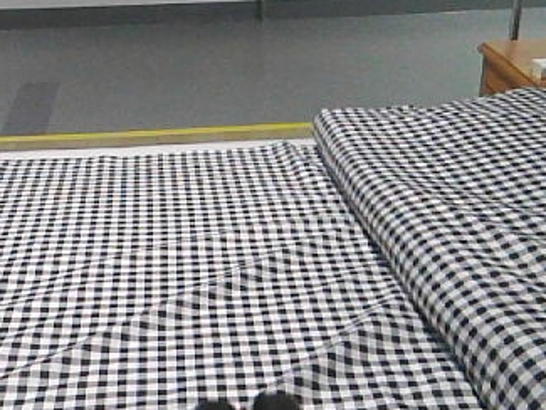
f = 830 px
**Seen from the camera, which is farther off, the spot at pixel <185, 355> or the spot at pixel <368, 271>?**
the spot at pixel <368, 271>

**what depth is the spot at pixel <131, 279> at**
1066 mm

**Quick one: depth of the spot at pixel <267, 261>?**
1107 mm

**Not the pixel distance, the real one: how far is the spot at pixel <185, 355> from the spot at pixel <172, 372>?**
35 mm

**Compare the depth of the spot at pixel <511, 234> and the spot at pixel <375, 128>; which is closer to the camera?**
the spot at pixel <511, 234>

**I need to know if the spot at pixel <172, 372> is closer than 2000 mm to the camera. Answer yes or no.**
yes

